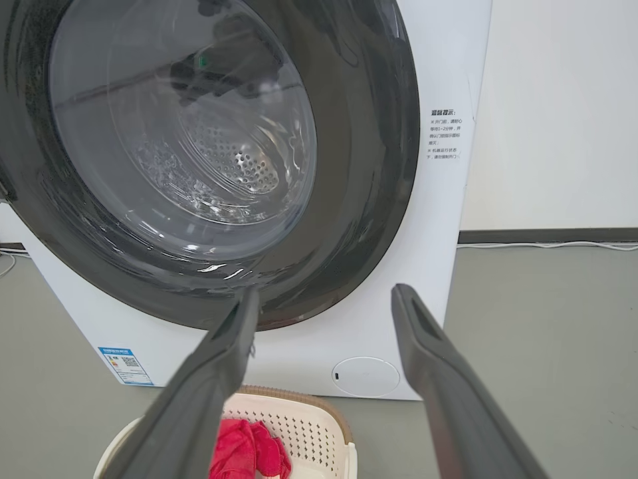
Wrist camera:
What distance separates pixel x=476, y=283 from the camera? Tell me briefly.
The depth is 82.0 cm.
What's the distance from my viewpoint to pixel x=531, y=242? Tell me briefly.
Somewhere near 94.3 cm.
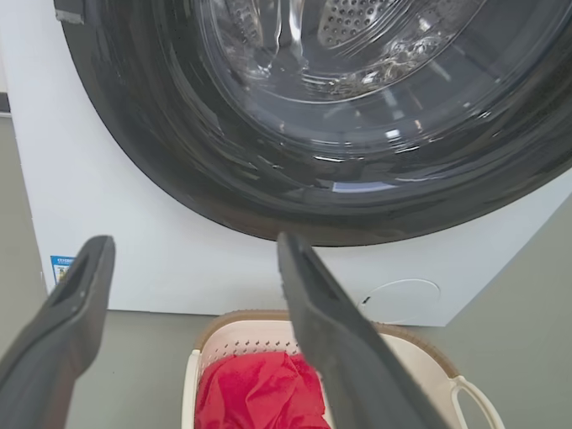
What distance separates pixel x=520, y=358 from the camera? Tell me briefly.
The depth is 75.5 cm.
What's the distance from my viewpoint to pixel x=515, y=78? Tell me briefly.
Somewhere near 43.8 cm.
